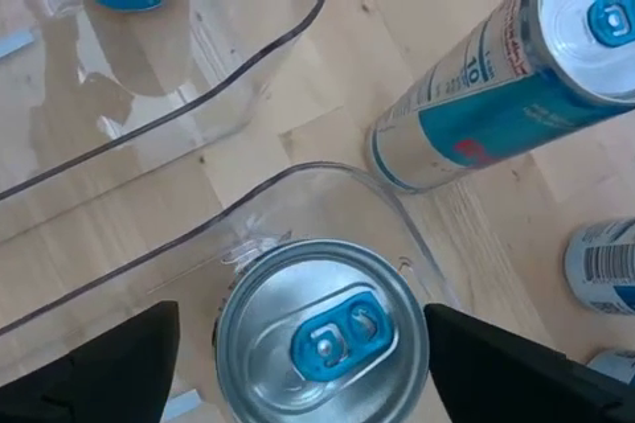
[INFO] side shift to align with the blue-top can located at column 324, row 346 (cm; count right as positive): 0.4
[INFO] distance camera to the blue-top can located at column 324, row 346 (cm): 9.6
